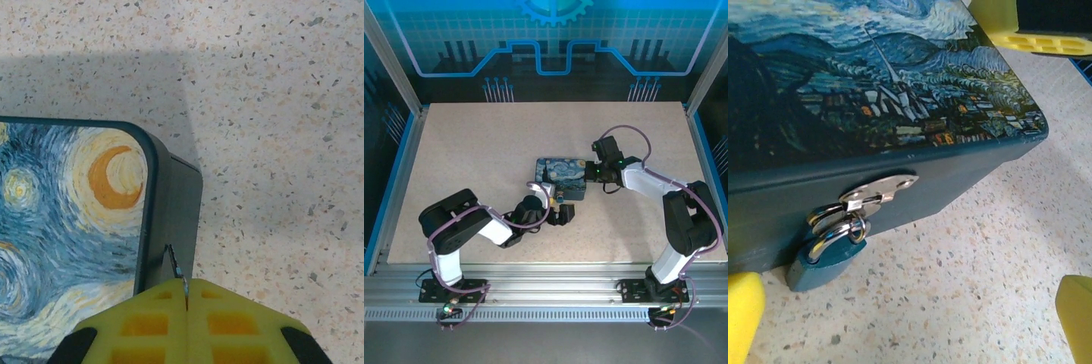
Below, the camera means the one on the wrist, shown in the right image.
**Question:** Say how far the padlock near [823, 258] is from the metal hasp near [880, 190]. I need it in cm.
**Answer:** 3.6 cm

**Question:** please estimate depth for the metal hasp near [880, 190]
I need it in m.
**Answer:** 0.076 m

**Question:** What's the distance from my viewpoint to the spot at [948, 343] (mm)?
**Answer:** 131 mm

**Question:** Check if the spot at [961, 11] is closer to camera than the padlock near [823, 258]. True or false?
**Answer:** false

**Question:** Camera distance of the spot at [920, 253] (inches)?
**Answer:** 5.8 in

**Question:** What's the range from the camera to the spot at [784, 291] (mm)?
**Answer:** 108 mm

